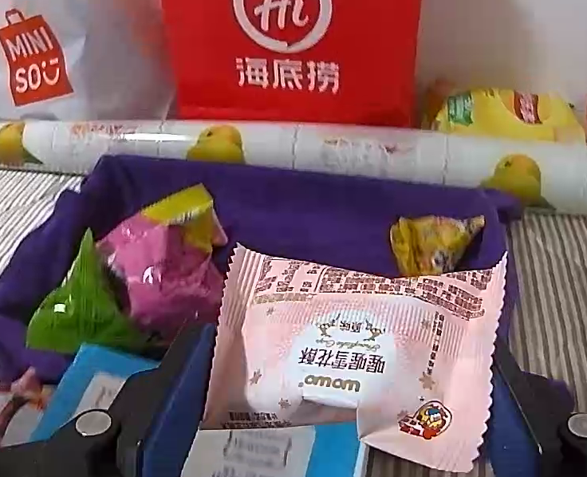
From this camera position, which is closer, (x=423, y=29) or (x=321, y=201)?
(x=321, y=201)

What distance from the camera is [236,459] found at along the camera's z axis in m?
0.195

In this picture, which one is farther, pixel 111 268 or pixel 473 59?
pixel 473 59

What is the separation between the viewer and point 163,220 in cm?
29.5

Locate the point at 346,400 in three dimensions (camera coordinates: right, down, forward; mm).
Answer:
(10, 33, 95)

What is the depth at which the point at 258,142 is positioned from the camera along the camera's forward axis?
39.8 cm

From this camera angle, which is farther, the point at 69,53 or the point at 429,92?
the point at 429,92

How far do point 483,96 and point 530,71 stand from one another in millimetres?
89

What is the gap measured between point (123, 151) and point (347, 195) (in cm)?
20.7

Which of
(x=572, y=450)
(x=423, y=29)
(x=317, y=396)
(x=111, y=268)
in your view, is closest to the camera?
(x=572, y=450)

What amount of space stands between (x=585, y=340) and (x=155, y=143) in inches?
14.96

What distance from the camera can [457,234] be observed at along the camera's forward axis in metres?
0.315

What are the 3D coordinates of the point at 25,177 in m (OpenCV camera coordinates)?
(-0.294, -0.061, 0.478)

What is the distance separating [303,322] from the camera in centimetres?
10.9

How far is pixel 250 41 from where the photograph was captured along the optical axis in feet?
1.314

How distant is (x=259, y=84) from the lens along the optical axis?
0.429 meters

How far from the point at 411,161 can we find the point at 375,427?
0.309m

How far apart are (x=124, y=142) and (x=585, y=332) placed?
409 mm

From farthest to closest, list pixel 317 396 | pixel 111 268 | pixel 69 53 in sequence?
pixel 69 53
pixel 111 268
pixel 317 396

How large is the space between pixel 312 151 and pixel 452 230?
135 millimetres

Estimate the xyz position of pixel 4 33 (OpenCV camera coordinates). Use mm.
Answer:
(-303, -201, 408)

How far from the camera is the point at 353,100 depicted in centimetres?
41.3

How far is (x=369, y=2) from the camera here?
352 millimetres
